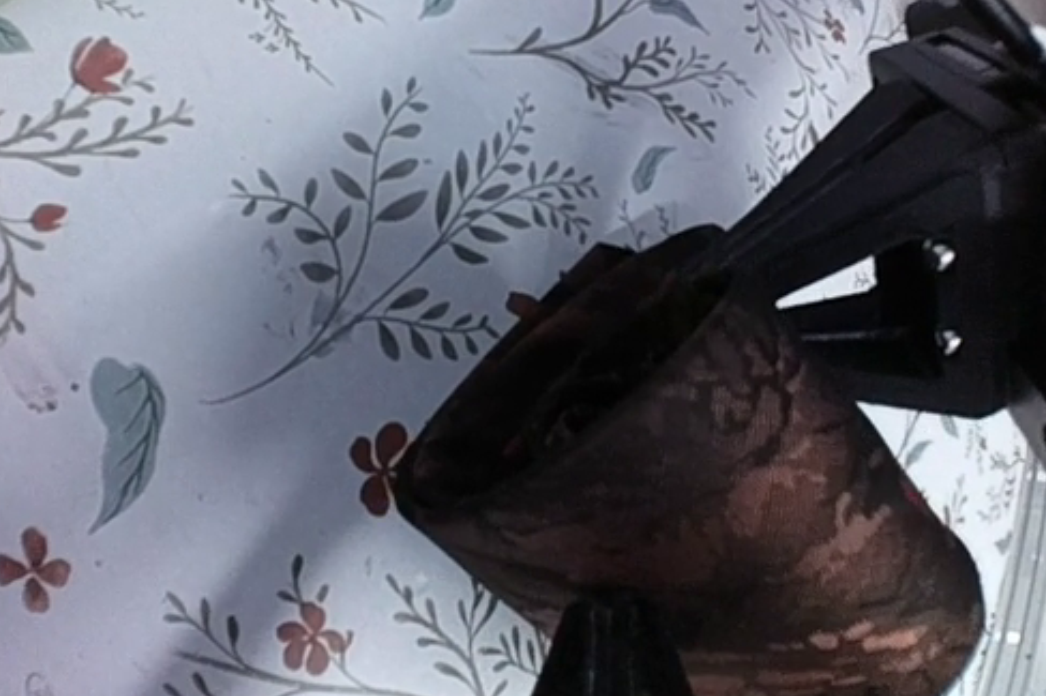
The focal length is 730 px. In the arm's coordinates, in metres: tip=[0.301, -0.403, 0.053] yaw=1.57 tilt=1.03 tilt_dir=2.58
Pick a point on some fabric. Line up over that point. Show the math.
Fabric: at (652, 446)
Going straight down, the gripper lands at: (442, 598)
Offset right in the image ≈ -0.009 m (measured in the arm's xy plane; from this camera angle, the point appears right of the landing spot)
Offset up in the image ≈ 0.025 m
Image right, in the arm's axes = (cos(yaw), sin(yaw)) = (cos(1.57), sin(1.57)) = (0.001, 1.000)
Image up, in the arm's axes = (-sin(yaw), cos(yaw)) = (-1.000, 0.001)
Move = offset right × image right + offset up × image up = -0.009 × (0.001, 1.000) + 0.025 × (-1.000, 0.001) = (-0.025, -0.009) m
New position = tip + move = (0.301, -0.403) + (-0.025, -0.009) = (0.276, -0.412) m
Length of the move = √((-0.025)² + (-0.009)²) = 0.027 m
Already lined up (within 0.02 m)? 0.027 ≥ 0.02, so no
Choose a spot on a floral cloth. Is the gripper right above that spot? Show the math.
Floral cloth: at (271, 161)
Going straight down, the gripper lands at: (442, 598)
Offset right in the image ≈ -0.044 m
Offset up in the image ≈ 0.079 m
Image right, in the arm's axes = (cos(yaw), sin(yaw)) = (cos(1.57), sin(1.57)) = (0.001, 1.000)
Image up, in the arm's axes = (-sin(yaw), cos(yaw)) = (-1.000, 0.001)
Move = offset right × image right + offset up × image up = -0.044 × (0.001, 1.000) + 0.079 × (-1.000, 0.001) = (-0.079, -0.044) m
New position = tip + move = (0.301, -0.403) + (-0.079, -0.044) = (0.222, -0.447) m
Length of the move = √((-0.079)² + (-0.044)²) = 0.090 m
Lined up (within 0.02 m)? 0.090 ≥ 0.02, so no
